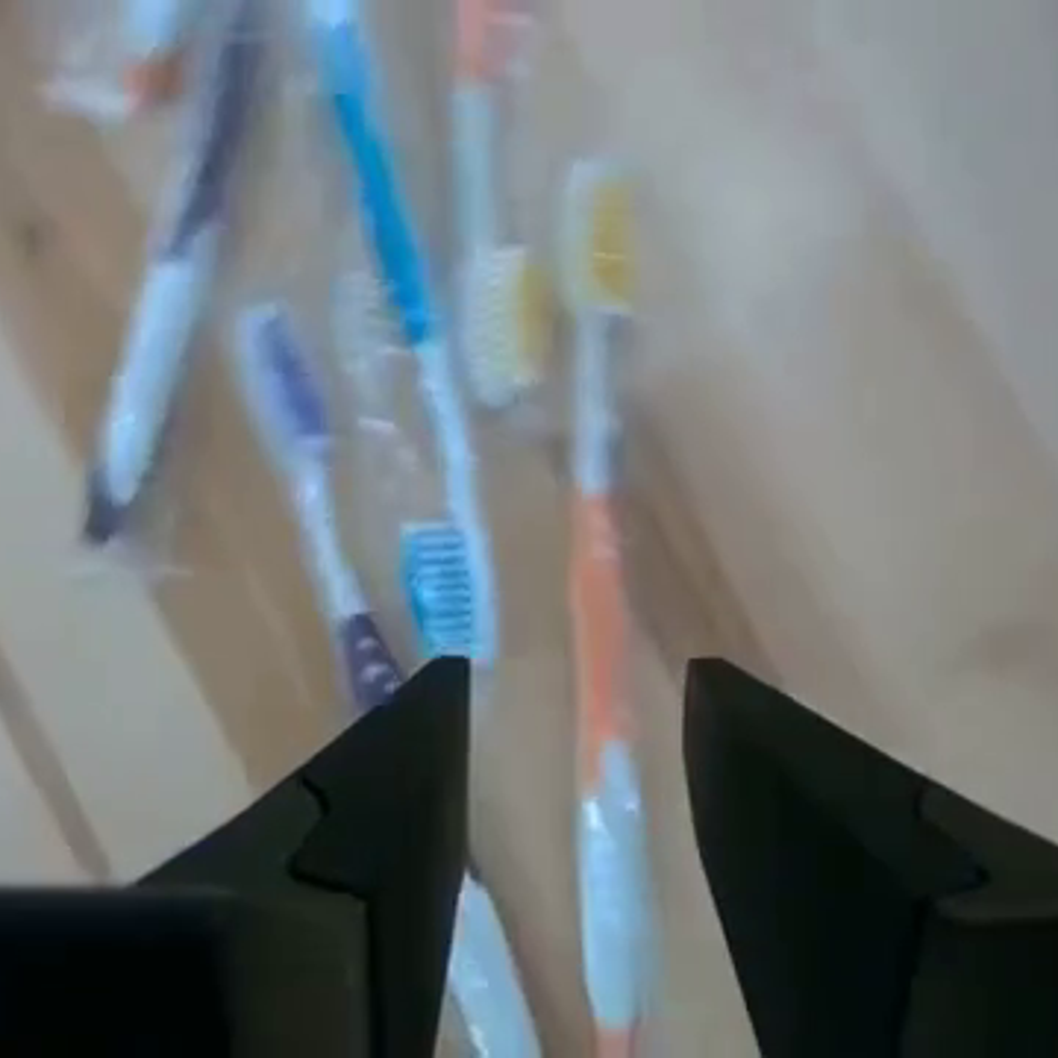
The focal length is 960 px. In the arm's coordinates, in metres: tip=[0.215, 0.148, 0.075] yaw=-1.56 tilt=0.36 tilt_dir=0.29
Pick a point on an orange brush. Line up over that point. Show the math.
Orange brush: at (592, 559)
Going straight down, the gripper lands at: (583, 616)
Error right in the image ≈ 0.002 m
Error up in the image ≈ 0.012 m
Image right, in the arm's axes = (cos(yaw), sin(yaw)) = (cos(-1.56), sin(-1.56)) = (0.011, -1.000)
Image up, in the arm's axes = (-sin(yaw), cos(yaw)) = (1.000, 0.011)
Move = error right * image right + error up * image up = 0.002 * (0.011, -1.000) + 0.012 * (1.000, 0.011) = (0.012, -0.002) m
Goal = tip + move = (0.215, 0.148) + (0.012, -0.002) = (0.227, 0.146) m
Length of the move = sqrt(0.012^2 + (-0.002)^2) = 0.012 m
Already lined up (within 0.02 m)? 0.012 < 0.02, so yes
